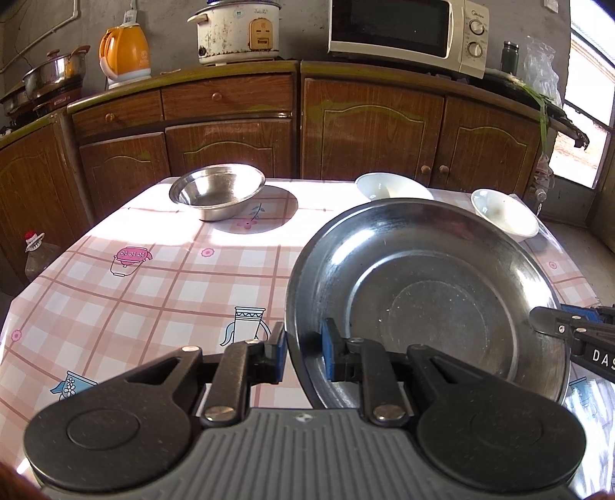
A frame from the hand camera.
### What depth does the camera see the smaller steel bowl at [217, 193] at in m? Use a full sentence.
Seen from the camera, the smaller steel bowl at [217, 193] lies at a depth of 0.509 m.

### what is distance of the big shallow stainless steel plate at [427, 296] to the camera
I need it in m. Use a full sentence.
The depth of the big shallow stainless steel plate at [427, 296] is 0.195 m.

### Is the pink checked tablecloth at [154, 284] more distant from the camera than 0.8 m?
No.

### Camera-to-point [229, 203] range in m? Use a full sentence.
From the viewpoint of this photo, point [229, 203] is 0.422 m away.

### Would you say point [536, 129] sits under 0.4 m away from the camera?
No.

